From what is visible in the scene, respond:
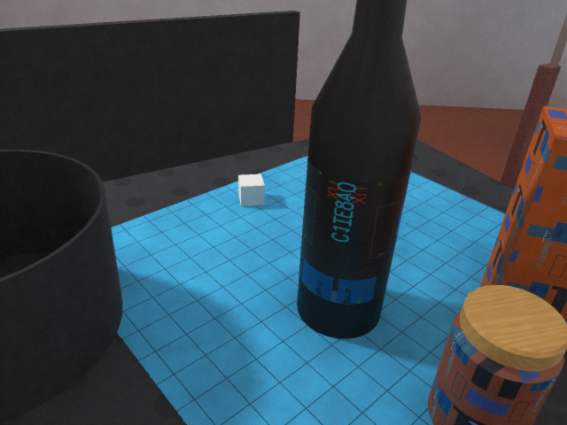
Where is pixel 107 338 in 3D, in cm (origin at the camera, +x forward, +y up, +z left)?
(37.3, -10.1, 14.0)

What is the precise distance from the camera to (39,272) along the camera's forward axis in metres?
0.286

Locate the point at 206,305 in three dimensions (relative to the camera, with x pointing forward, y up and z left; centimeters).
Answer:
(42.1, -8.4, 6.9)

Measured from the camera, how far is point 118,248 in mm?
486

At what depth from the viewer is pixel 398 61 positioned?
29.1 cm

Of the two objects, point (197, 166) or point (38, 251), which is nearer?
point (38, 251)

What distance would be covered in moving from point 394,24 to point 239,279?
270 mm

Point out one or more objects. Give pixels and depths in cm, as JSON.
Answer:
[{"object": "jar", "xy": [498, 359], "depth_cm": 26.4}]

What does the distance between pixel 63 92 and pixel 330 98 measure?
0.672 m

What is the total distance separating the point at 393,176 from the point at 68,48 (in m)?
0.688

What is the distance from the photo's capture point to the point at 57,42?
77.3 centimetres

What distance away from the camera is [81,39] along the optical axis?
789 millimetres

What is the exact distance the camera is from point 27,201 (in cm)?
43.6

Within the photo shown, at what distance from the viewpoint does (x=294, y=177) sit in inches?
24.88

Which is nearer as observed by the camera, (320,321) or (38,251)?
(320,321)

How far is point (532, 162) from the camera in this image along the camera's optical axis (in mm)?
357

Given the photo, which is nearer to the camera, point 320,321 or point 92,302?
point 92,302

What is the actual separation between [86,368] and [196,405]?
91 mm
